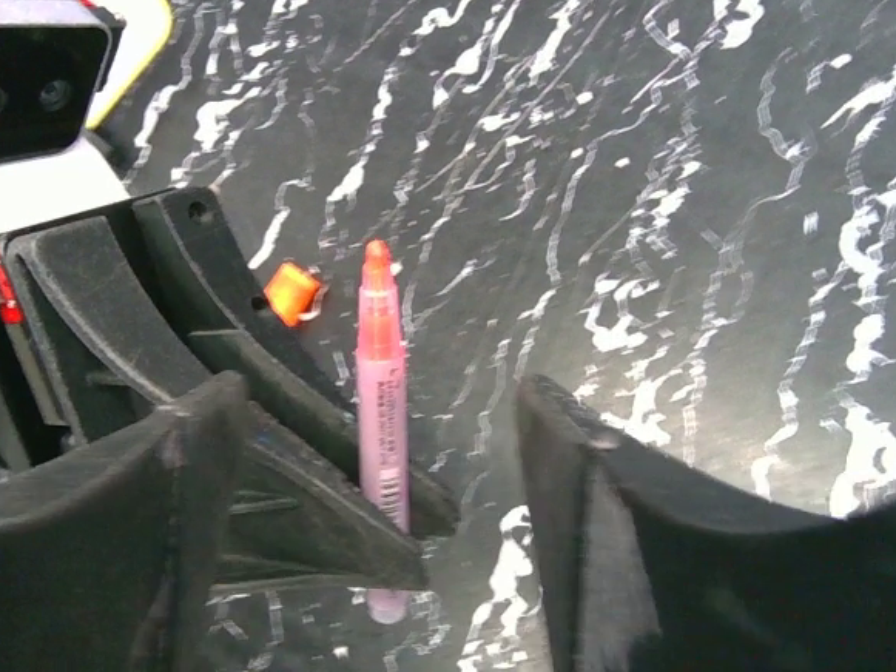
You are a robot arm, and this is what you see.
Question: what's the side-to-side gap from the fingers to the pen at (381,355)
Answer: right: 0.1 cm

